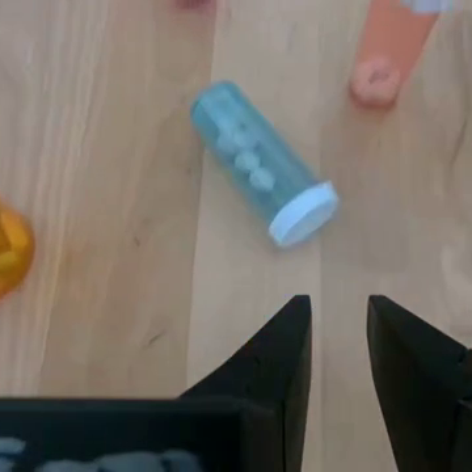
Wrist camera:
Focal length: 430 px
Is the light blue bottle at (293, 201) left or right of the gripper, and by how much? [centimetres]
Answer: left 1.2 cm
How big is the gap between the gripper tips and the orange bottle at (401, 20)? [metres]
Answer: approx. 0.096 m
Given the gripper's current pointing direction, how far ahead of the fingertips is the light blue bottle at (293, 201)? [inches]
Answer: approx. 1.5 in
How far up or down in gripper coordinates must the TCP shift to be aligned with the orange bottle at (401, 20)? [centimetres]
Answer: up 7.4 cm
